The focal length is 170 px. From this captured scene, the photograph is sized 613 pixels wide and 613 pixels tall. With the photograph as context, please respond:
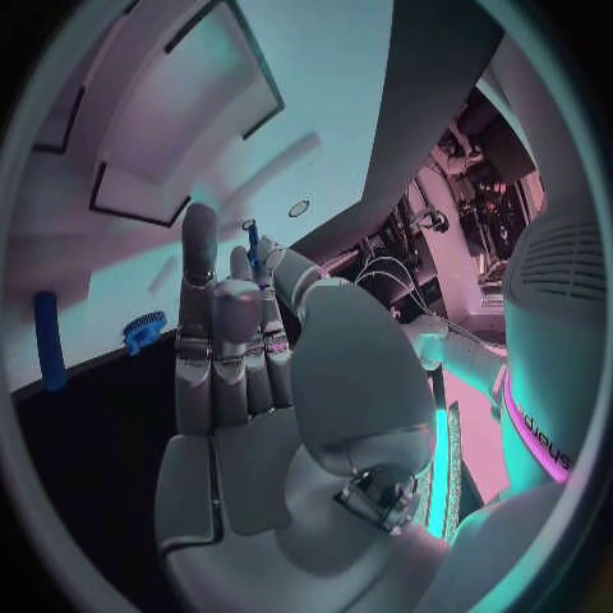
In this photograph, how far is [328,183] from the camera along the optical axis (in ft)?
0.49

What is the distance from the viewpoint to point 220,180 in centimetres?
7.6

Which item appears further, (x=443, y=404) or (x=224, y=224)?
(x=443, y=404)

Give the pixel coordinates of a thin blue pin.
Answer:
[253, 242]

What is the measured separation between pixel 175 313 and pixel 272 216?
0.637 ft

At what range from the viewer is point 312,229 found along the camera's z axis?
24.1cm

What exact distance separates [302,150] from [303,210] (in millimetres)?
75

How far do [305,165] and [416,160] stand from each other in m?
0.20

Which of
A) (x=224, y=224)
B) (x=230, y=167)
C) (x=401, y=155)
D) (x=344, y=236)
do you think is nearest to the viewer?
(x=230, y=167)

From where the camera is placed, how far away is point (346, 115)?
0.08 m

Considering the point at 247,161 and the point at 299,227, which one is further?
the point at 299,227

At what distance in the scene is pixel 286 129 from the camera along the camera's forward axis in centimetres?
7.4

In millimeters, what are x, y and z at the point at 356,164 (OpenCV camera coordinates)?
(52, -109, 140)

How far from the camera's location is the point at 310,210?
0.18 metres

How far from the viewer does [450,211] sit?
2.00m

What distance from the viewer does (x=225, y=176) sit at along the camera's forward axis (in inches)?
3.00

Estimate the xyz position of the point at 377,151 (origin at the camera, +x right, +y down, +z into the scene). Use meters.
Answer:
(0.072, -0.119, 0.132)

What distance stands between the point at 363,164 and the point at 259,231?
4.65 inches
